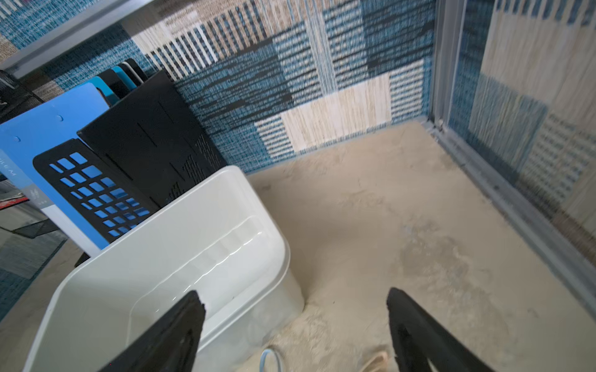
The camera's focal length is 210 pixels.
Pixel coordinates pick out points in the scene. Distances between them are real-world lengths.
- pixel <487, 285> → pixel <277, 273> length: 0.254 metres
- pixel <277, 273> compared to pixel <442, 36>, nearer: pixel <277, 273>
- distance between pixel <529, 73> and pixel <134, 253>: 0.615 metres
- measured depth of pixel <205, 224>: 0.374 metres
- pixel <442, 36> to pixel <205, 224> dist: 0.540 metres
